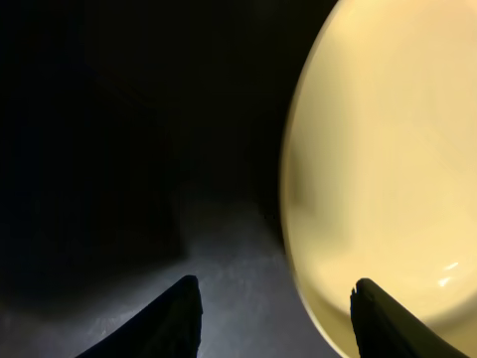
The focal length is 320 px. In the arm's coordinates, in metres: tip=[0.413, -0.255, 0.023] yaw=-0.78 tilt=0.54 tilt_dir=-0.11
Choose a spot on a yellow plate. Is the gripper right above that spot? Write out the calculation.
Yellow plate: pixel (437, 183)
Where the gripper would land: (245, 263)
Error right in the picture: about 0.093 m
Error up in the picture: about 0.026 m
Picture right, in the arm's axes = (cos(yaw), sin(yaw)) = (cos(-0.78), sin(-0.78)) = (0.711, -0.703)
Picture up, in the arm's axes = (-sin(yaw), cos(yaw)) = (0.703, 0.711)
Move = error right * picture right + error up * picture up = 0.093 * (0.711, -0.703) + 0.026 * (0.703, 0.711) = (0.084, -0.047) m
New position = tip + move = (0.413, -0.255) + (0.084, -0.047) = (0.497, -0.302) m
Distance to move = sqrt(0.084^2 + (-0.047)^2) = 0.096 m
Lined up (within 0.02 m)? 0.096 >= 0.02, so no
